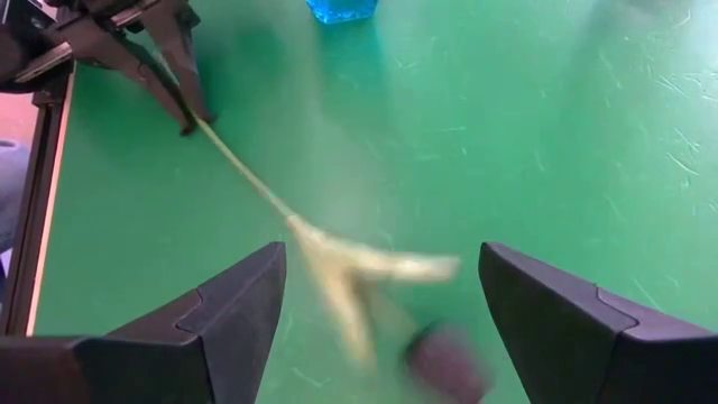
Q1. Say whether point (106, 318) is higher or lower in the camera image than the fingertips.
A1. Lower

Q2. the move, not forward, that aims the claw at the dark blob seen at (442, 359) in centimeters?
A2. Right: 3.9 cm / down: 10.7 cm

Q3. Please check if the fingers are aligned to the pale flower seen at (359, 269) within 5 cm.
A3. Nope

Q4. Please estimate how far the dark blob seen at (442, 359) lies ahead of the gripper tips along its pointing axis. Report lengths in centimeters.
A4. 7.0 cm

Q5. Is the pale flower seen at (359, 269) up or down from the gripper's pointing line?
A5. Down

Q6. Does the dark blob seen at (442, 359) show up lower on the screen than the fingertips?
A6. Yep

